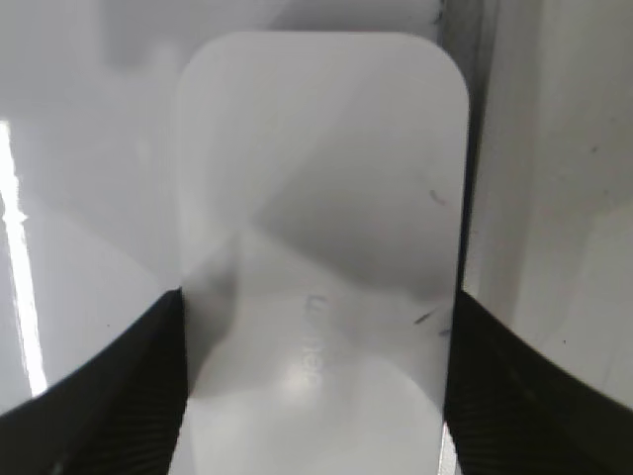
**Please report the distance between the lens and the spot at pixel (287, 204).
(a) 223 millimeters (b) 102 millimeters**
(b)

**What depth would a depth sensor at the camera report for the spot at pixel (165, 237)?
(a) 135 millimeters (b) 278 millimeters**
(a)

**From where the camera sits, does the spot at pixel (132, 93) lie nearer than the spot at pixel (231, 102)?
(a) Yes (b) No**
(b)

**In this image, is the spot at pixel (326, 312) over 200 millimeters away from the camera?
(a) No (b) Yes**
(a)

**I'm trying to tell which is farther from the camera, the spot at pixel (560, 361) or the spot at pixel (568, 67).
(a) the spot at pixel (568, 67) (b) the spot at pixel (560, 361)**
(b)

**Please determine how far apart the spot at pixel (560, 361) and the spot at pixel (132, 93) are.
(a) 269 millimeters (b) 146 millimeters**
(b)

